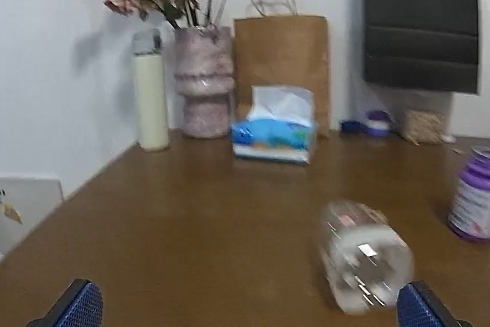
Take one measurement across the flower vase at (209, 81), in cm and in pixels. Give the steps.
True size ~ 12.6 cm
Opposite edges: (176, 83), (235, 81)
Apparent size = sqrt((235 - 176)**2 + (83 - 81)**2) = 59 px
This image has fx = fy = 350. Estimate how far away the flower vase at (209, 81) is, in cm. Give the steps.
Distance from the camera = focal length * true size / apparent size = 350 * 12.6 / 59 = 74.7 cm
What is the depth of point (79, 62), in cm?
82.4
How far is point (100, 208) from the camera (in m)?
0.442
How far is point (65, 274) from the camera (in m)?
0.307
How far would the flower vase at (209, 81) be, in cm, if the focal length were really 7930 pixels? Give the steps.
Distance from the camera = focal length * true size / apparent size = 7930 * 12.6 / 59 = 1693.5 cm
